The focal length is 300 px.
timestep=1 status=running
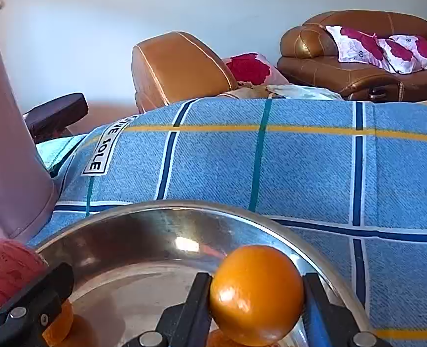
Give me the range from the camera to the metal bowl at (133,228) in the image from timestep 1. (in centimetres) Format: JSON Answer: {"value_cm": 20.6}
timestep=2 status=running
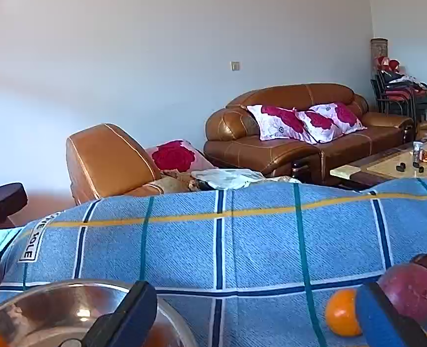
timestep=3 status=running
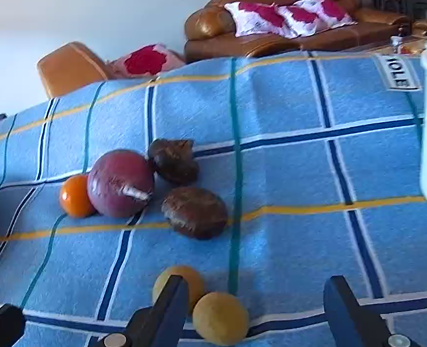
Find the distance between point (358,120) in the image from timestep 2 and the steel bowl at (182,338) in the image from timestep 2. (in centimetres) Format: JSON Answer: {"value_cm": 308.7}
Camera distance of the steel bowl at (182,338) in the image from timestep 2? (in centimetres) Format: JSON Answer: {"value_cm": 17.2}
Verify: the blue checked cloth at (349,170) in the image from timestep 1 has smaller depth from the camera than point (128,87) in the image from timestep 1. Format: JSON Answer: {"value": true}
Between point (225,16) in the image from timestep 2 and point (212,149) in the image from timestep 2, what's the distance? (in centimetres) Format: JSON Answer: {"value_cm": 132.5}
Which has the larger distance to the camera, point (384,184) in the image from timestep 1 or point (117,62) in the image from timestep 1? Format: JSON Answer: {"value": "point (117,62) in the image from timestep 1"}
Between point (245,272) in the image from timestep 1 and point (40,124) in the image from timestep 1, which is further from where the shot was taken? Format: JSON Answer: {"value": "point (40,124) in the image from timestep 1"}
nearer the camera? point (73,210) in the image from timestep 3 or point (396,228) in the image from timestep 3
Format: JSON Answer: {"value": "point (396,228) in the image from timestep 3"}
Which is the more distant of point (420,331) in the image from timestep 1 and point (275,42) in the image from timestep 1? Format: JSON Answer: {"value": "point (275,42) in the image from timestep 1"}
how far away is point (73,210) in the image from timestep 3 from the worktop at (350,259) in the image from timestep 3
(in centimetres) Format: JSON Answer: {"value_cm": 21.0}
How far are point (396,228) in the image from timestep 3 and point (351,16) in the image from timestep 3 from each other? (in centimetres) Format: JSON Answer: {"value_cm": 324.6}
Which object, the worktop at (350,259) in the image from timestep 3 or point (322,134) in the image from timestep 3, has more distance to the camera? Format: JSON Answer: {"value": "point (322,134) in the image from timestep 3"}
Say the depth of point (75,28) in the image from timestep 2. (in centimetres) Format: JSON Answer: {"value_cm": 203.6}
